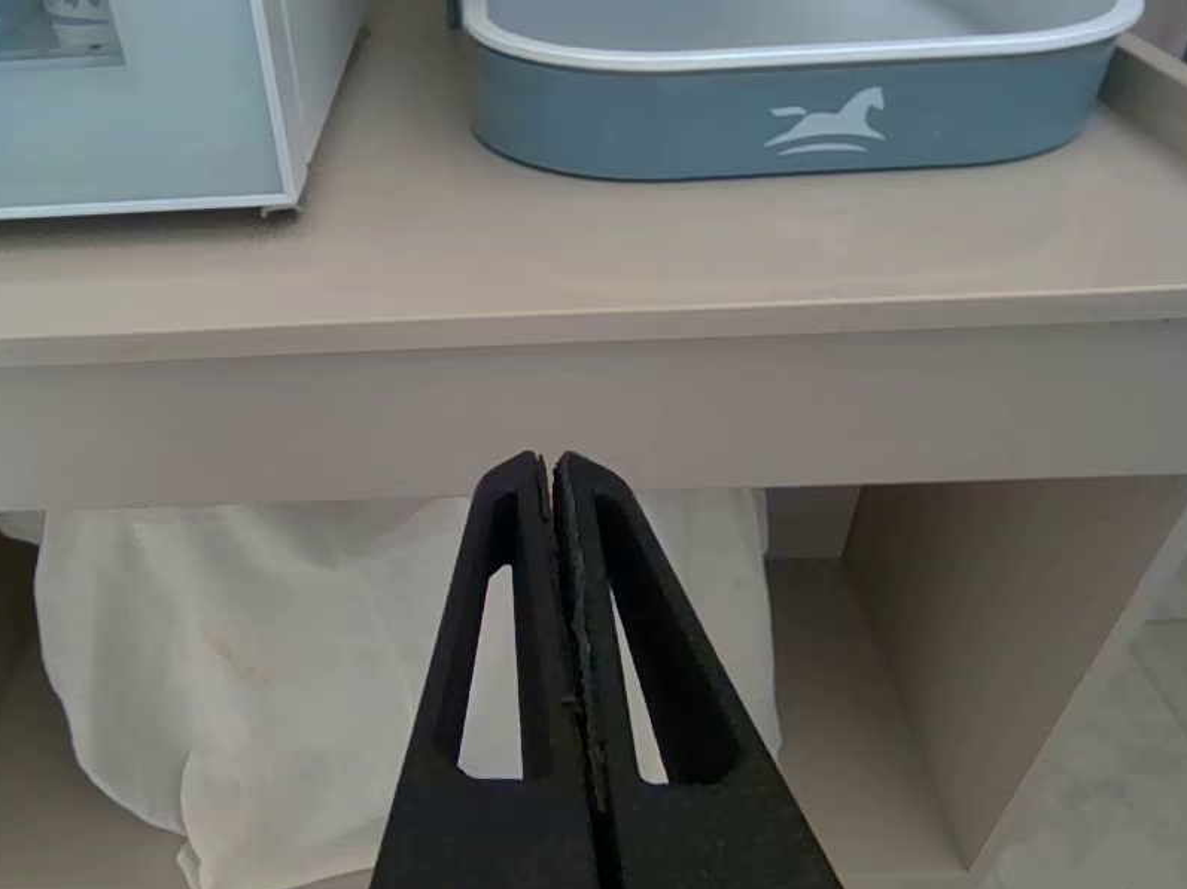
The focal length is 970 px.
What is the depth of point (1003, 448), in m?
0.451
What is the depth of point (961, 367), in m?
0.415
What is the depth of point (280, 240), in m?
0.454
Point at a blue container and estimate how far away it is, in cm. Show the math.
Pixel: (654, 91)
Opposite edges: (475, 90), (1098, 90)
Span in the image = 1098 - 475 = 623 px
Actual span ≈ 31.1 cm
Depth = focal length × actual span / span in the image = 970 × 31.1 / 623 = 48.4 cm
